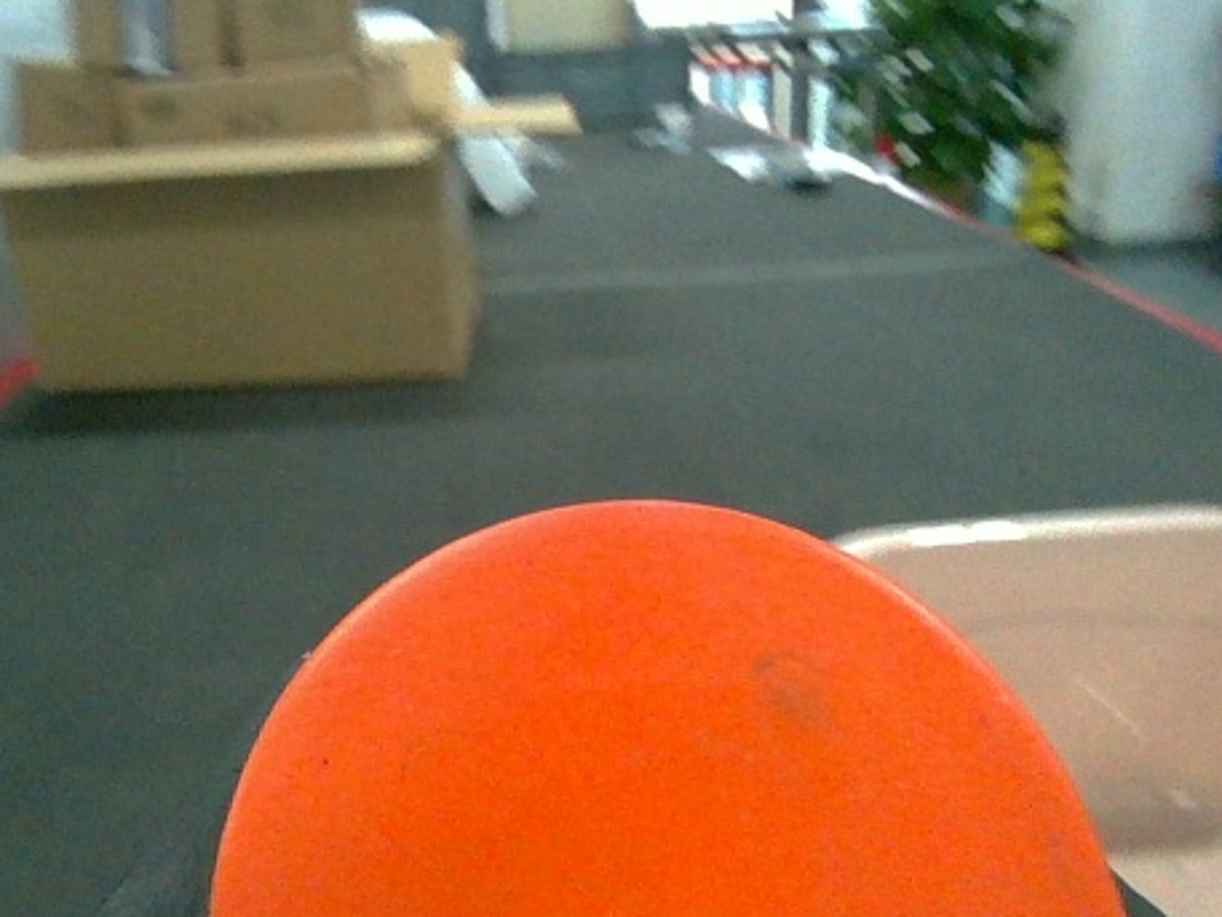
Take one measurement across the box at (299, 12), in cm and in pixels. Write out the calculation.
Real size ≈ 12.3 cm
Edges: (234, 17), (356, 9)
Size in pixels = sqrt((356 - 234)^2 + (17 - 9)^2) = 122 px
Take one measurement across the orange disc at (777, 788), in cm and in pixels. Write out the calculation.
Real size ≈ 5.0 cm
Edges: (239, 788), (1070, 788)
Size in pixels = 1070 - 239 = 831 px
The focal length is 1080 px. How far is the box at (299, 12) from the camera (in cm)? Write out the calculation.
Depth = focal length * real size / size in pixels = 1080 * 12.3 / 122 = 108.9 cm
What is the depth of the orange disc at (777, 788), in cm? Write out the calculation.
Depth = focal length * real size / size in pixels = 1080 * 5.0 / 831 = 6.5 cm
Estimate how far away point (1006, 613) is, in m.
0.442
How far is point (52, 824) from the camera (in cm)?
54.2
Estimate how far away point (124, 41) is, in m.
1.037
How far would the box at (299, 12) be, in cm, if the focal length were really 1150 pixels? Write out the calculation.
Depth = focal length * real size / size in pixels = 1150 * 12.3 / 122 = 115.9 cm
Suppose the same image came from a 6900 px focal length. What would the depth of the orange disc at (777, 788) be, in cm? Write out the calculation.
Depth = focal length * real size / size in pixels = 6900 * 5.0 / 831 = 41.5 cm
